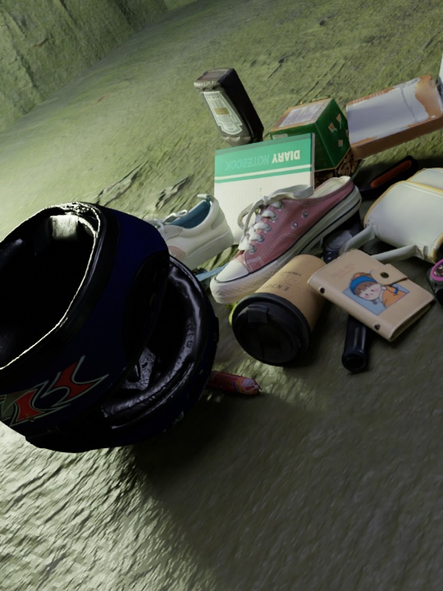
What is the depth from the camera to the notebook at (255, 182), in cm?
109.1
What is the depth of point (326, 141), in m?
1.05
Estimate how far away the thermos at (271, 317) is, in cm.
85.1
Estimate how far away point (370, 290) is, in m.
0.80
